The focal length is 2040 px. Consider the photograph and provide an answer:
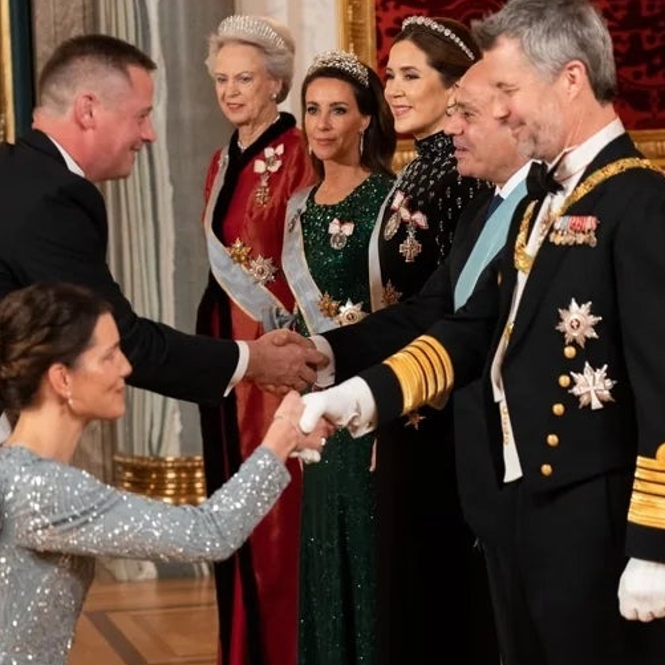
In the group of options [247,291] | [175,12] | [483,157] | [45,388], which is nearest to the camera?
[45,388]

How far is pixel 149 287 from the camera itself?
6488 mm

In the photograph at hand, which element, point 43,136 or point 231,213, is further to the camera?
point 231,213

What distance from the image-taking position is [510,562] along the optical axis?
9.98ft

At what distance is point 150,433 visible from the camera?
6.57 meters

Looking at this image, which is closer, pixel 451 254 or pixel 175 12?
pixel 451 254

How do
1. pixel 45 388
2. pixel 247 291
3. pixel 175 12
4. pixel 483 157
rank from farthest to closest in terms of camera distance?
pixel 175 12, pixel 247 291, pixel 483 157, pixel 45 388

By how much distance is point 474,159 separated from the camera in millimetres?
3547

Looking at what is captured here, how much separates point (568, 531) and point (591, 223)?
443 millimetres

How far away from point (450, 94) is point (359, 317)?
20.3 inches

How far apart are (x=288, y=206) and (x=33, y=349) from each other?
1724 millimetres

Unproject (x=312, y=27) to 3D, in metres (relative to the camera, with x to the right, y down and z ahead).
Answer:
(-0.07, -1.02, 6.80)

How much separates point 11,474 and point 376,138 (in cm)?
179

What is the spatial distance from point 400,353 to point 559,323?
1.59 feet

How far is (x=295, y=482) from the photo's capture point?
475cm

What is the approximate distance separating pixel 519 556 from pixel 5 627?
75 cm

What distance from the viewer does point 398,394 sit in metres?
3.31

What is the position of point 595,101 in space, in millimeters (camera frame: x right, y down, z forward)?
(388, -341, 3008)

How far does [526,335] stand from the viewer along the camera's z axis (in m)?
3.00

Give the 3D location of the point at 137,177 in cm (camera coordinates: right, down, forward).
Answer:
(-62, -49, 644)

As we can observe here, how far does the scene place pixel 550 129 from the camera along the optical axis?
9.86 ft

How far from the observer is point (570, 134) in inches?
118
